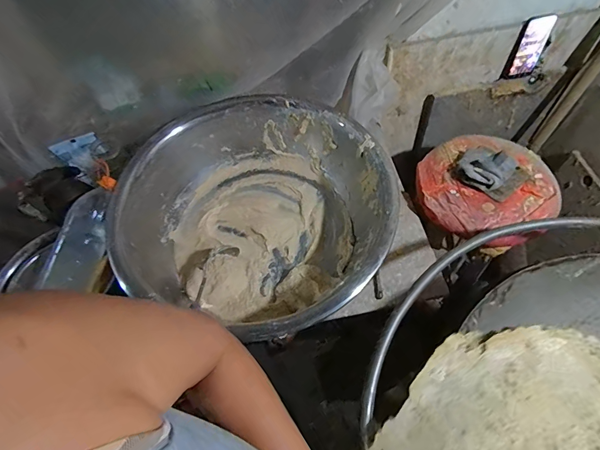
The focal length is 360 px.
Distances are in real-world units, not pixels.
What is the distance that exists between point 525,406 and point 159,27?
3.175ft

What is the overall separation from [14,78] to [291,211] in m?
0.734

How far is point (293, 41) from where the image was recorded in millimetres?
820

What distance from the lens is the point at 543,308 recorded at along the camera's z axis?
0.556m

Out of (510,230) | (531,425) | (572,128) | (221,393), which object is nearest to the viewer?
(221,393)

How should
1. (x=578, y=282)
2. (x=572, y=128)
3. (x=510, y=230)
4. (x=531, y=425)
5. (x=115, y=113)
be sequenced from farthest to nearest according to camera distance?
(x=572, y=128) → (x=115, y=113) → (x=510, y=230) → (x=578, y=282) → (x=531, y=425)

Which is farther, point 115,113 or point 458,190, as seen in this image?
point 115,113

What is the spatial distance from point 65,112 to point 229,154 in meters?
0.455

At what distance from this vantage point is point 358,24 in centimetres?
79.4

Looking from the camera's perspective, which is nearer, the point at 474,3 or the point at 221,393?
the point at 221,393

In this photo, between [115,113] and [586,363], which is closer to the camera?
[586,363]

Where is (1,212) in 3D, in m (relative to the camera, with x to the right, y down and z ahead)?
(-0.983, -0.043, 1.179)

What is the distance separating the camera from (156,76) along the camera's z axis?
0.900 metres

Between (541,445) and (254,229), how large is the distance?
0.677 metres

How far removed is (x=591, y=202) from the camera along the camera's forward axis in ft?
3.427

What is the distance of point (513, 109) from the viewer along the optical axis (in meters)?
1.083

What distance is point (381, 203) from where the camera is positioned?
29.45 inches

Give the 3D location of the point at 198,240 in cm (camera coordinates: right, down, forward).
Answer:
(-25.4, 4.0, 89.3)

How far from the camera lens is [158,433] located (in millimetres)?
226

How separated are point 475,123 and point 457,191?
37.5 cm

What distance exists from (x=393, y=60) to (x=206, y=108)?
19.29 inches

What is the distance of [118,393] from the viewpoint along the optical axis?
0.687ft

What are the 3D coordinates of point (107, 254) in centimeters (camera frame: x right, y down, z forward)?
(-44.0, 6.6, 81.8)
